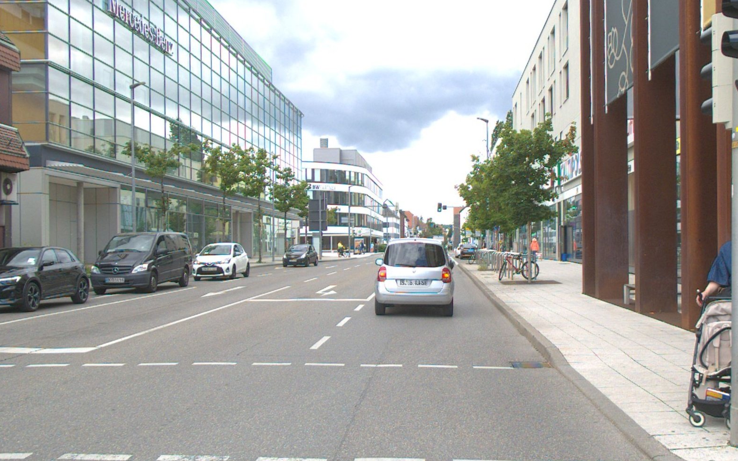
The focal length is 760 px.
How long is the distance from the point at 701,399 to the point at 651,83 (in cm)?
1027

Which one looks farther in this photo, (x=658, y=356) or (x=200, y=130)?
(x=200, y=130)

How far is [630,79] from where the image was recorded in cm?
1672

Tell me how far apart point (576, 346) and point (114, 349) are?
21.2 feet

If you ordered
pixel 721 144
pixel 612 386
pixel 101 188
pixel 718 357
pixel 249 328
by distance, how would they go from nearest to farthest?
1. pixel 718 357
2. pixel 612 386
3. pixel 721 144
4. pixel 249 328
5. pixel 101 188

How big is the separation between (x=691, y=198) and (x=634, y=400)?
601 centimetres

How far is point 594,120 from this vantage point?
20.0m

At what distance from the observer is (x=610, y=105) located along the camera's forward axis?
1851cm

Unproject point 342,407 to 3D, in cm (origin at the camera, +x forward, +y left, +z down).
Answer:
(694, 24, 154)

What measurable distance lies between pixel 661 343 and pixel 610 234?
8327 millimetres

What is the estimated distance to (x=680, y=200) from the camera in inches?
568

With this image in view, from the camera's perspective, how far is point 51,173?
3432 centimetres

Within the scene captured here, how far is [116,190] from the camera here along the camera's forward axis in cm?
4120

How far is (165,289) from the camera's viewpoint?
24050 mm

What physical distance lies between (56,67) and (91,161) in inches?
200

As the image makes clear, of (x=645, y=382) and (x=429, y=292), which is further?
(x=429, y=292)

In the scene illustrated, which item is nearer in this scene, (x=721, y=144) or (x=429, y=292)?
(x=721, y=144)

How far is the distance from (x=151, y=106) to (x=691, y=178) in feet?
123

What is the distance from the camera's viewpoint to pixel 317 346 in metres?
10.8

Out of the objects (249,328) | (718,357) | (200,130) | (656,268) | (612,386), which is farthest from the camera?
(200,130)

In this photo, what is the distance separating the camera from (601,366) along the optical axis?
890 cm

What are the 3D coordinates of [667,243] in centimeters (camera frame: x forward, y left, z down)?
(1484, -592, 25)

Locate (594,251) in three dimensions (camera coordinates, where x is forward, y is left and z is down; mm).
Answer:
(20084, -6025, 534)
